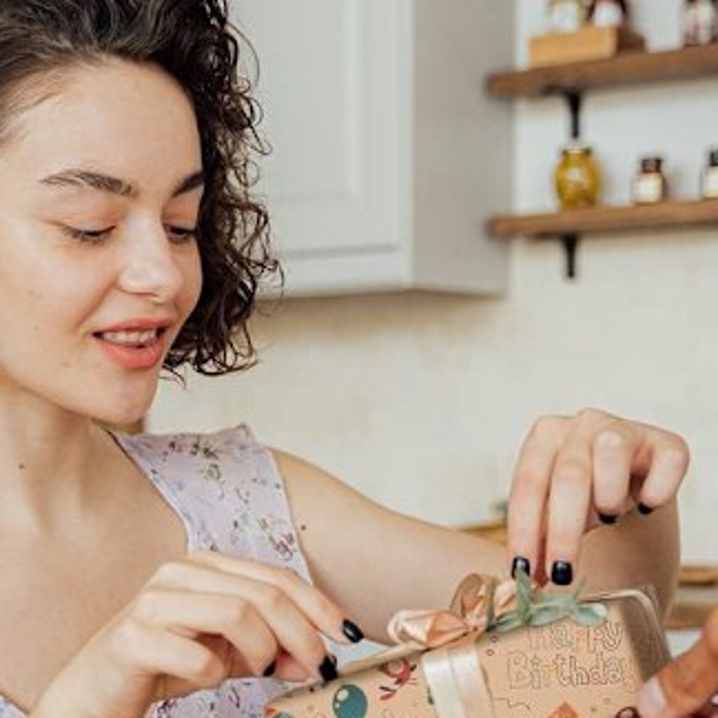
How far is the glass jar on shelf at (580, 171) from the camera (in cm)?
264.3
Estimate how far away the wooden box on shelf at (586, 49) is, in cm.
259.2
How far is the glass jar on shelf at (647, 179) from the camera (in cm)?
258.2
